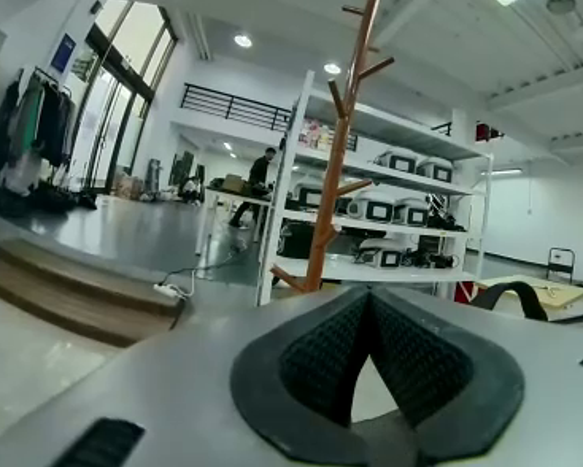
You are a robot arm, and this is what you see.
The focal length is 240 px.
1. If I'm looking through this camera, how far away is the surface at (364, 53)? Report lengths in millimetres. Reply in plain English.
Relative to the camera, the surface at (364, 53) sits at a depth of 436 mm.
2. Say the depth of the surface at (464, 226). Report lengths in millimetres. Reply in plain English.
The z-distance from the camera to the surface at (464, 226) is 2183 mm.
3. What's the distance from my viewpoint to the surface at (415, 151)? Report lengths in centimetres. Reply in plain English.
From the viewpoint of this photo, the surface at (415, 151) is 220.7 cm away.
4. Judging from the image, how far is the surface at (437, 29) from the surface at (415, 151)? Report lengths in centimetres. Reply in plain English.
distance from the surface at (437, 29) to the surface at (415, 151) is roughly 129.4 cm
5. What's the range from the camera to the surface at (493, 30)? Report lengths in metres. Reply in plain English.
The estimated depth of the surface at (493, 30) from the camera is 1.074 m.
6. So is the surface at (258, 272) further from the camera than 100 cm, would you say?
Yes
